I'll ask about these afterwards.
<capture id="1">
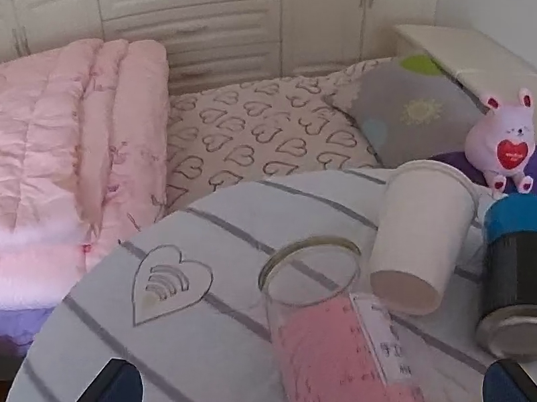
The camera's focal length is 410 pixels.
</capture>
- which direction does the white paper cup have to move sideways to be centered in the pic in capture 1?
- left
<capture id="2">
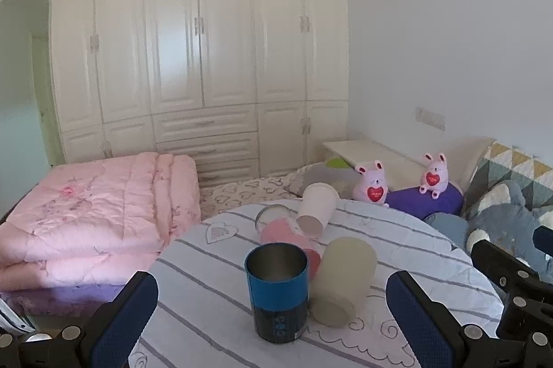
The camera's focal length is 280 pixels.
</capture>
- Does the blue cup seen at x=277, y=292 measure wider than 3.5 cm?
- yes
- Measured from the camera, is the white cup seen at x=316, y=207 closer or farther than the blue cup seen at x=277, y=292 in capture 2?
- farther
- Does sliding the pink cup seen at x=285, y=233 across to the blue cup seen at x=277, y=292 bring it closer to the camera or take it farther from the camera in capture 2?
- closer
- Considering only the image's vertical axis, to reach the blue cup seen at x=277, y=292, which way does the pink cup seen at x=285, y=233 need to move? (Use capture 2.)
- down
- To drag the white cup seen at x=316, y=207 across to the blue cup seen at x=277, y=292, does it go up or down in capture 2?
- down
